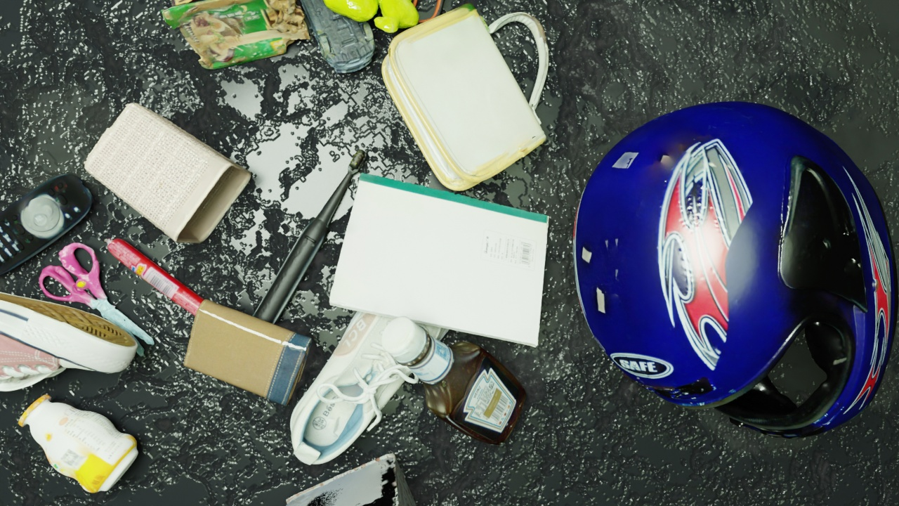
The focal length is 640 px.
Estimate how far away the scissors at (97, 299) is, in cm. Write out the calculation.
Edges: (38, 282), (152, 338)
Real span across the line of sight ≈ 13.0 cm
Span in pixels = √((152 - 38)² + (338 - 282)²) = 127 px
Depth = focal length · real span / span in pixels = 640 · 13.0 / 127 = 65.5 cm
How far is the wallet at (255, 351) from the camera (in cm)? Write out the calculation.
Edges: (191, 332), (302, 373)
Real span across the line of sight ≈ 12.0 cm
Span in pixels = √((302 - 191)² + (373 - 332)²) = 118 px
Depth = focal length · real span / span in pixels = 640 · 12.0 / 118 = 65.1 cm
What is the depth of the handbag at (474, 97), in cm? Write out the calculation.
Edges: (464, 4), (464, 189)
Real span across the line of sight ≈ 19.2 cm
Span in pixels = 189 - 4 = 185 px
Depth = focal length · real span / span in pixels = 640 · 19.2 / 185 = 66.4 cm
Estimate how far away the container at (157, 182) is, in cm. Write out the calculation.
Edges: (107, 128), (224, 215)
Real span across the line of sight ≈ 14.0 cm
Span in pixels = √((224 - 107)² + (215 - 128)²) = 146 px
Depth = focal length · real span / span in pixels = 640 · 14.0 / 146 = 61.4 cm
